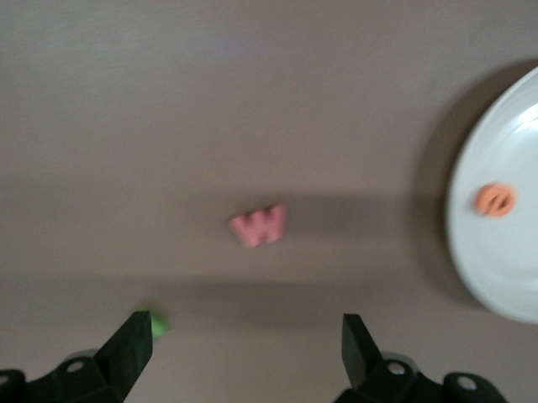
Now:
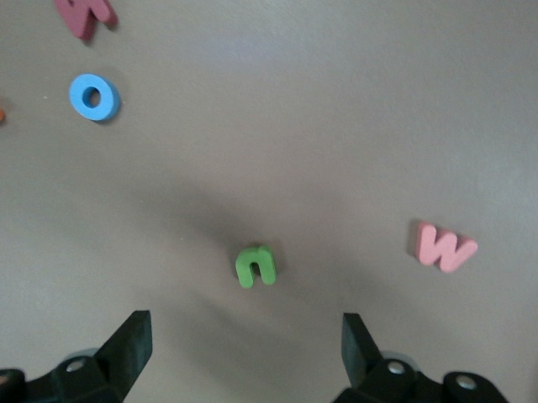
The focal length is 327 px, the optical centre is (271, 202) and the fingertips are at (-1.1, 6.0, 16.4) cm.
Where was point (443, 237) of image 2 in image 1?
[254, 217]
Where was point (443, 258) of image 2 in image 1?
[267, 232]
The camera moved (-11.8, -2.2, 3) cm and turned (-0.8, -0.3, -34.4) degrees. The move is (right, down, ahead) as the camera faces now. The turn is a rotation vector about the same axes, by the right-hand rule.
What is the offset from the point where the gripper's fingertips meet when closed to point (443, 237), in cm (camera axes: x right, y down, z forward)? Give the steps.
Match in image 1: (254, 217)
Lens distortion: small
Corrected for the turn = (254, 217) rotated by (0.8, 0.3, 34.4) degrees = (251, 201)
Shift in x = 251 - 443 = -192 px
Pixels from centre = 251 - 271 = -20 px
Depth = (focal length * move right - pixels from centre * move ahead) / shift = (327 * (-11.8) - (-20) * 3) / (-192) = (-3858.6 - (-60)) / (-192) = -3798.6 / (-192) = 19.8 cm
Right of the camera ≈ 10.6 cm
Down from the camera ≈ 2.1 cm
Offset = (right, down, depth) - fingertips = (10.6, 2.1, 19.8) - (-1.1, 6.0, 16.4) = (11.7, -3.9, 3.4) cm
Would the fingertips close on that exact spot? no
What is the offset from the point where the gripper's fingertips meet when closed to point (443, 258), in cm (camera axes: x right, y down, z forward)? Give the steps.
Match in image 1: (267, 232)
Lens distortion: small
Corrected for the turn = (267, 232) rotated by (0.8, 0.3, 34.4) degrees = (254, 221)
Shift in x = 254 - 443 = -189 px
Pixels from centre = 254 - 271 = -17 px
Depth = (focal length * move right - pixels from centre * move ahead) / shift = (327 * (-11.8) - (-17) * 3) / (-189) = (-3858.6 - (-51)) / (-189) = -3807.6 / (-189) = 20.1 cm
Right of the camera ≈ 10.7 cm
Down from the camera ≈ 3.5 cm
Offset = (right, down, depth) - fingertips = (10.7, 3.5, 20.1) - (-1.1, 6.0, 16.4) = (11.8, -2.5, 3.7) cm
Would the fingertips close on that exact spot? no
